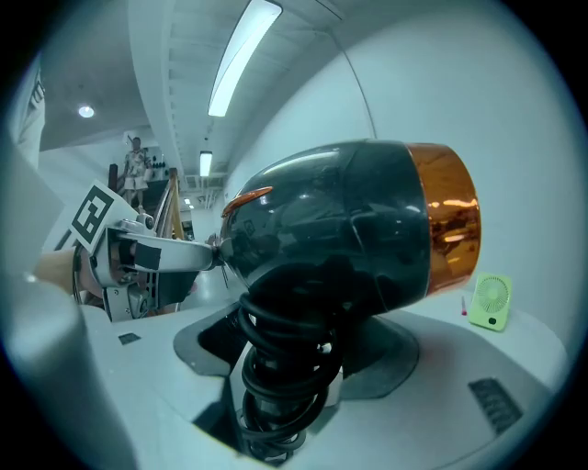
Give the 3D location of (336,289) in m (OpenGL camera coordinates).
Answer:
(0.023, -0.031, -0.069)

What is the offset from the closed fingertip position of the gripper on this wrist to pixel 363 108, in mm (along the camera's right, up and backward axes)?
(398, 744, -473)

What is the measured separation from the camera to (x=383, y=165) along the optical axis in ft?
0.181

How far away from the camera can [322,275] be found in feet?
0.225

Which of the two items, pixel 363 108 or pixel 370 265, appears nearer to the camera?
pixel 370 265

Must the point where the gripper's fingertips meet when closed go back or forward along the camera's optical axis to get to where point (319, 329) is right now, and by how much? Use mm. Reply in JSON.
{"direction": "back", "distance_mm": 35}

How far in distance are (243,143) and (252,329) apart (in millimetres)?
2870

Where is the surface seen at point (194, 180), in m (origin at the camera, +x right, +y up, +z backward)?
(-2.911, 1.497, -3.428)

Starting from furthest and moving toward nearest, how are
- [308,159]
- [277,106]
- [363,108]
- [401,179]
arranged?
[277,106] > [363,108] > [308,159] > [401,179]

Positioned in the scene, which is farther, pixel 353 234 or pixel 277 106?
pixel 277 106

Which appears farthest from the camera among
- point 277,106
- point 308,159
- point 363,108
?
point 277,106

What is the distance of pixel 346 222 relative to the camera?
0.060 meters

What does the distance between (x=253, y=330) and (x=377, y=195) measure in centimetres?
10.6

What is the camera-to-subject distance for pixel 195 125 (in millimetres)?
1648

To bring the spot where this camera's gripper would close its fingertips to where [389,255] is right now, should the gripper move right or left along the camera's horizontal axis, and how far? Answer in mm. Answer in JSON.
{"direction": "right", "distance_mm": 50}

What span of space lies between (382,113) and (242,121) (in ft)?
7.360

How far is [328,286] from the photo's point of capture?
0.070 meters

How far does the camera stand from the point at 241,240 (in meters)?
0.085

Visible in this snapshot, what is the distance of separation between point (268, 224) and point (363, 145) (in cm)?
6.7

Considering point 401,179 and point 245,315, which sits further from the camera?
point 245,315

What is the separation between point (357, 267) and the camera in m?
0.063

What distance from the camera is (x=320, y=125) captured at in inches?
33.55

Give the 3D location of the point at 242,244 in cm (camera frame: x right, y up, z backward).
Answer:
(-3.3, -0.8, -8.5)

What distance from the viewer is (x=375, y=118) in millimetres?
549

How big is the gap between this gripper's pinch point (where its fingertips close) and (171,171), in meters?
3.780

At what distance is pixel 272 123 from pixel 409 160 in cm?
180.4

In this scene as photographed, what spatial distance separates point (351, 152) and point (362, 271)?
0.060 m
